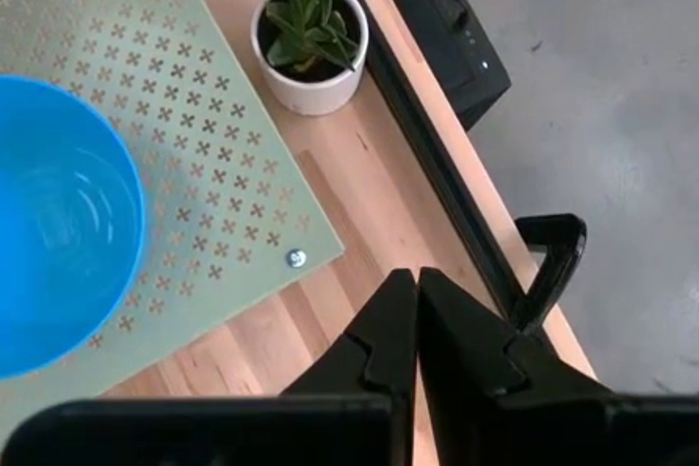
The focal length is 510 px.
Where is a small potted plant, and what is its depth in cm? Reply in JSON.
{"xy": [307, 25], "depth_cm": 31.9}
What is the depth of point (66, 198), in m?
0.241
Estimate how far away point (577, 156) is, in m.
1.283
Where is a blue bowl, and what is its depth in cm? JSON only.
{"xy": [5, 211], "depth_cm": 23.8}
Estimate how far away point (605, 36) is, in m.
1.310
